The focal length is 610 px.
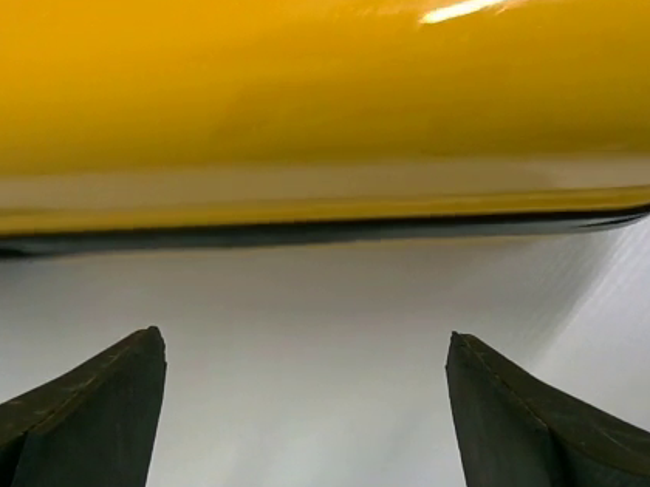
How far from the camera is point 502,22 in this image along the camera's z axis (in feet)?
0.47

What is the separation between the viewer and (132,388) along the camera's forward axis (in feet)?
0.40

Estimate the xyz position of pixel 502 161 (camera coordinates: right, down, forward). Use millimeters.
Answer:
(51, -23, 173)

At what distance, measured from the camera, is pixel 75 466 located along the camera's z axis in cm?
9.5

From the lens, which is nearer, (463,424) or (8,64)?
(463,424)

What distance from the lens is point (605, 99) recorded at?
0.496ft

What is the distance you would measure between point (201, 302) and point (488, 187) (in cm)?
22.8

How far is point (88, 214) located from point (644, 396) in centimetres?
30.8

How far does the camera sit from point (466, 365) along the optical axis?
131 mm

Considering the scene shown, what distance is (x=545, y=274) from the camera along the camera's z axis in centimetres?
35.2

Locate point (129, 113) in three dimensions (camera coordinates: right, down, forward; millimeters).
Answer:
(-52, -35, 165)

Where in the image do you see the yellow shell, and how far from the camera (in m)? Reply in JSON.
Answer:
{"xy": [301, 59], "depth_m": 0.153}

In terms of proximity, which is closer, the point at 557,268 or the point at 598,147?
the point at 598,147

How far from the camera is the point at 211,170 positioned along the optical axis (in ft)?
0.60

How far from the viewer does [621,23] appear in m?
0.14

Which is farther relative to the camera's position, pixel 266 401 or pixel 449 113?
pixel 266 401

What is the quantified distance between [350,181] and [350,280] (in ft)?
0.59

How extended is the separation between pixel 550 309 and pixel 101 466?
29.8cm
